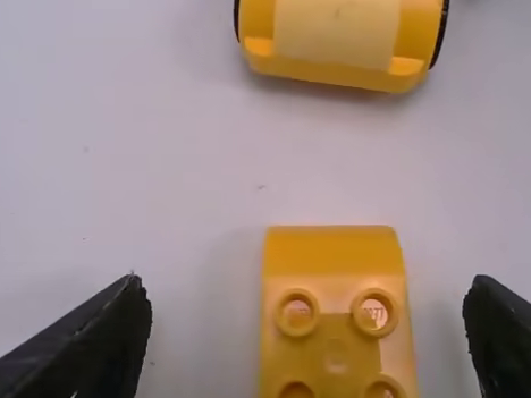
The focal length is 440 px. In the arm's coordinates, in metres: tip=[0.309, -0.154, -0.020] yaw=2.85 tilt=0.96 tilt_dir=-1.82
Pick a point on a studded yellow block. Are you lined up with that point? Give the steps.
Studded yellow block: at (335, 316)
Spot straight below the gripper: (303, 301)
Offset right in the picture ≈ 0.006 m
Offset up in the picture ≈ -0.003 m
Picture right, in the arm's axes = (cos(yaw), sin(yaw)) = (cos(2.85), sin(2.85)) = (-0.958, 0.287)
Picture up, in the arm's axes = (-sin(yaw), cos(yaw)) = (-0.287, -0.958)
Move = offset right × picture right + offset up × picture up = 0.006 × (-0.958, 0.287) + (-0.003) × (-0.287, -0.958) = (-0.005, 0.005) m
New position = tip + move = (0.309, -0.154) + (-0.005, 0.005) = (0.304, -0.149) m
Distance to move = √((-0.005)² + 0.005²) = 0.007 m
Lined up (within 0.02 m)? 0.007 < 0.02, so yes
